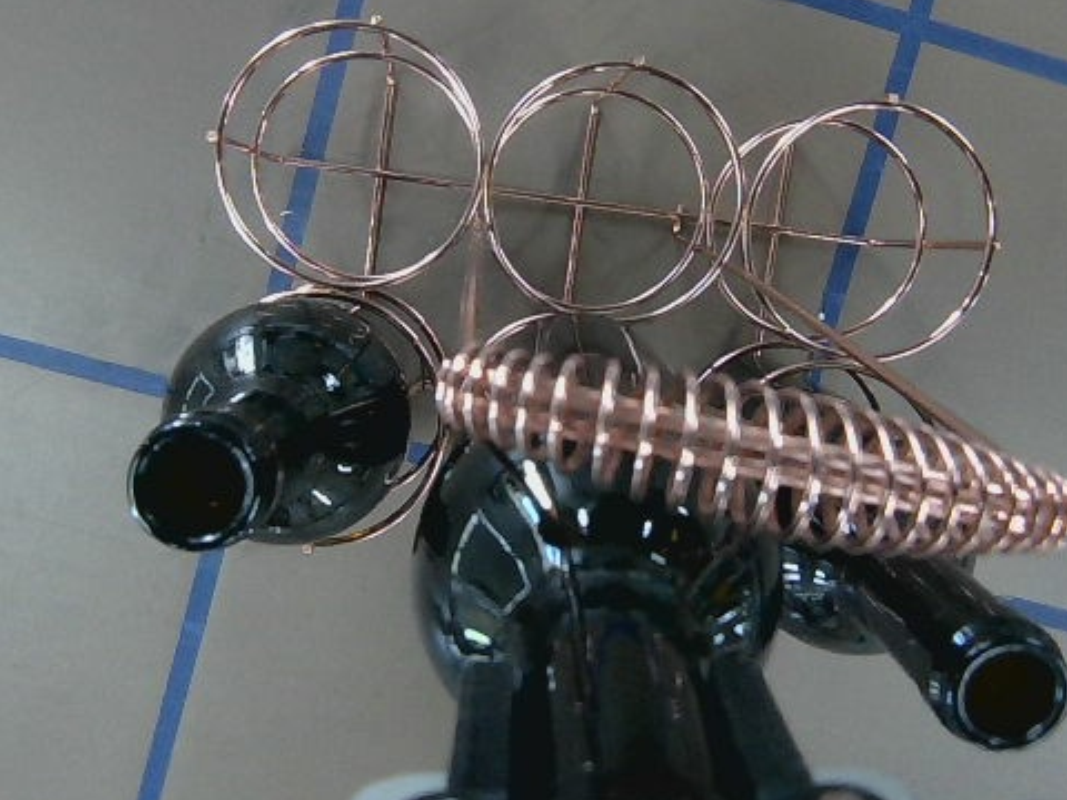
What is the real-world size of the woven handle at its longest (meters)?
0.093 m.
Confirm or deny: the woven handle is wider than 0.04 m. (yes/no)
No.
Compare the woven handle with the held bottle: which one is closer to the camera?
The woven handle.
